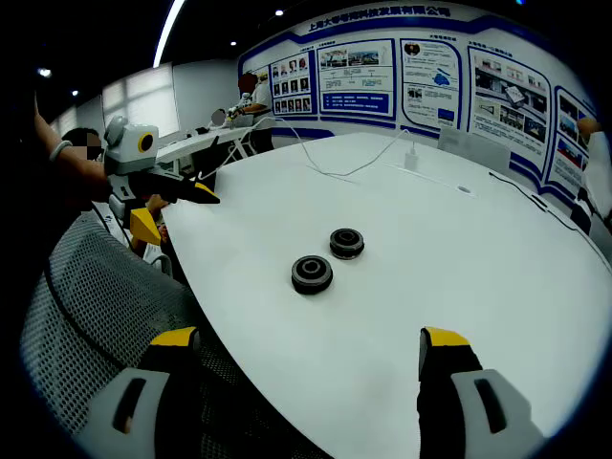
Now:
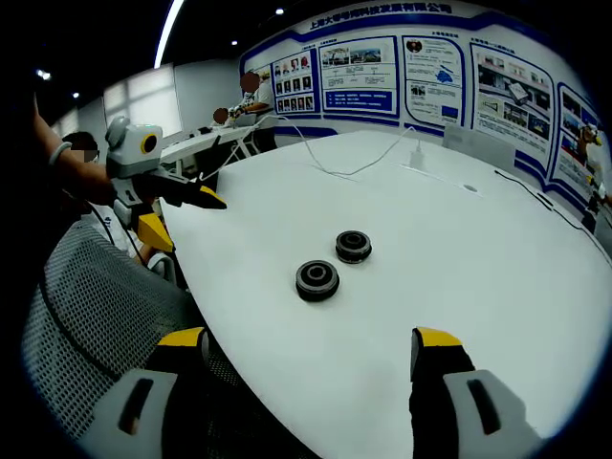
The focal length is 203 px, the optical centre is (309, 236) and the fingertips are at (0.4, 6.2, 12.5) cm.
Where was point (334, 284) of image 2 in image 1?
[328, 278]
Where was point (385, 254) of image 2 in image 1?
[380, 252]
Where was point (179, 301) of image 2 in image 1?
[179, 295]
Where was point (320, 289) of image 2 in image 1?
[315, 282]
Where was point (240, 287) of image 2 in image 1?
[238, 282]
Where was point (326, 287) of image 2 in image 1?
[320, 280]
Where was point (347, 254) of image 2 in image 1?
[341, 250]
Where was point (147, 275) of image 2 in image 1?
[148, 269]
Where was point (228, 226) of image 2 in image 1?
[226, 224]
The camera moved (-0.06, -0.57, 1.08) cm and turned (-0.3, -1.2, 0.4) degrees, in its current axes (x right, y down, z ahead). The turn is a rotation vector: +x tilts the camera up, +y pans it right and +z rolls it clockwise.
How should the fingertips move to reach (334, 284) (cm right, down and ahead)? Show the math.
In image 1: (328, 278)
Lens distortion: small
Corrected for the turn = (328, 278) rotated by (0.3, 1.2, -0.4) degrees = (333, 277)
Parallax in y = 277 − 284 = -7 px, too small to triangulate
Depth by eye ≈ 19.2 cm
Right of the camera ≈ 2.4 cm
Down from the camera ≈ 4.7 cm
Offset = (right, down, depth) − fingertips = (2.4, 4.7, 19.2) − (0.4, 6.2, 12.5) = (2.0, -1.5, 6.7) cm
Between the fingers? no
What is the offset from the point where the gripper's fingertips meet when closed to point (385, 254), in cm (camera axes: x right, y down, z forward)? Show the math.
In image 1: (380, 252)
Lens distortion: small
Corrected for the turn = (380, 252) rotated by (0.3, 1.2, -0.4) degrees = (385, 251)
Parallax in y = 251 − 254 = -3 px, too small to triangulate
Depth by eye ≈ 24.2 cm
Right of the camera ≈ 9.6 cm
Down from the camera ≈ 2.3 cm
Offset = (right, down, depth) − fingertips = (9.6, 2.3, 24.2) − (0.4, 6.2, 12.5) = (9.2, -3.9, 11.7) cm
Between the fingers? no
